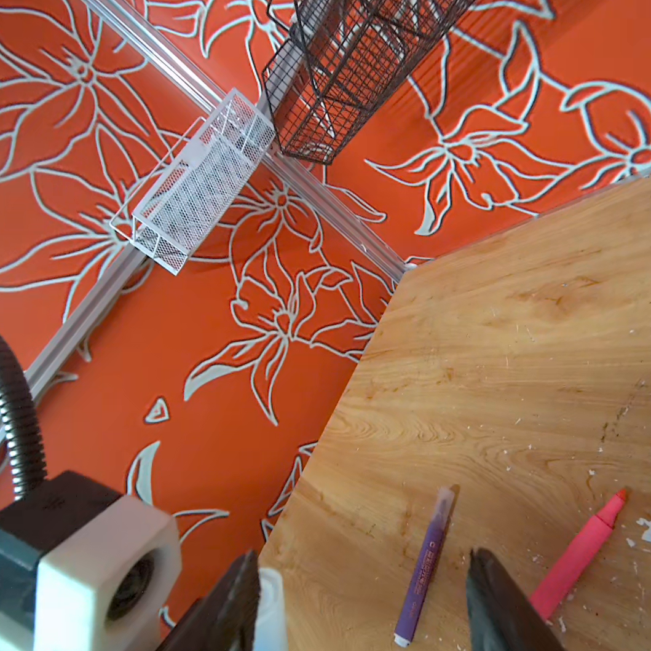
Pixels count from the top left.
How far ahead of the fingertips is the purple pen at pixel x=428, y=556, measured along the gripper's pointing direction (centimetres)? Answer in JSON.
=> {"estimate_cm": 20.0}
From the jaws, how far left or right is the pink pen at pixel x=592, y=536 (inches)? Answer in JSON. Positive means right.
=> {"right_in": 6.3}
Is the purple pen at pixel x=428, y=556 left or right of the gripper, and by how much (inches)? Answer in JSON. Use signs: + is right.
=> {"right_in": 2.6}
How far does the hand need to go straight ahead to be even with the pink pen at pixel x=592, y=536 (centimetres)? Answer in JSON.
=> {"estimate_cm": 13.4}
